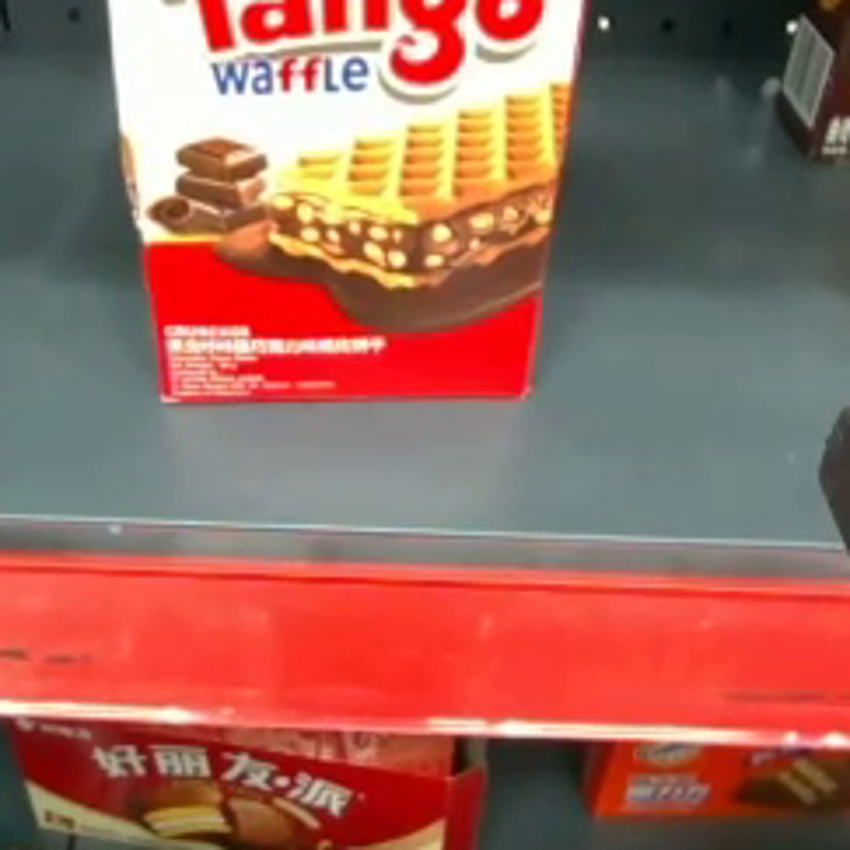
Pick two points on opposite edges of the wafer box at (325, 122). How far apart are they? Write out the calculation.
True span ≈ 9.5 cm
Opposite edges: (120, 122), (568, 122)
Apparent span = 568 - 120 = 448 px
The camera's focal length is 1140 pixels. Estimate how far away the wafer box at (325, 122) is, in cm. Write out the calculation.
Distance from the camera = focal length * true span / apparent span = 1140 * 9.5 / 448 = 24.2 cm
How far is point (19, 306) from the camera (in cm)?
32.1
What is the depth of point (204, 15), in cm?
22.8
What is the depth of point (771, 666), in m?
0.246
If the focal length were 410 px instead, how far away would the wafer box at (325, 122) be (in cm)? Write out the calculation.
Distance from the camera = focal length * true span / apparent span = 410 * 9.5 / 448 = 8.7 cm
